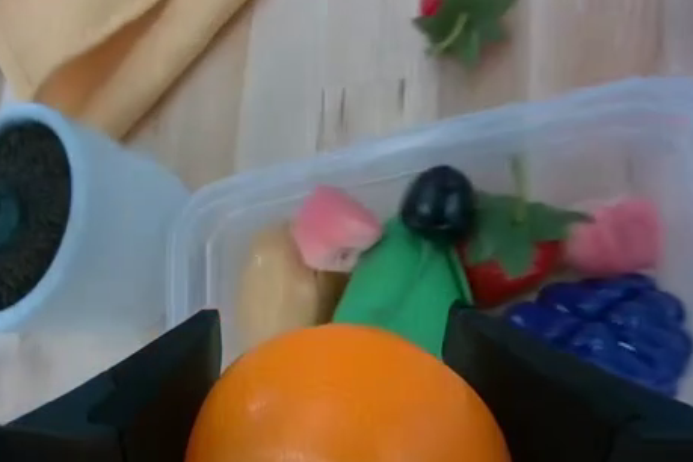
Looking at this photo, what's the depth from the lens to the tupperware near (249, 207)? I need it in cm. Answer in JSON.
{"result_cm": 18.1}
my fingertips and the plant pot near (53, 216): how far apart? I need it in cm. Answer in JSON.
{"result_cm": 13.0}
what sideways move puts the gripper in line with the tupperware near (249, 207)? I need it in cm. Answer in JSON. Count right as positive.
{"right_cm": -2.3}
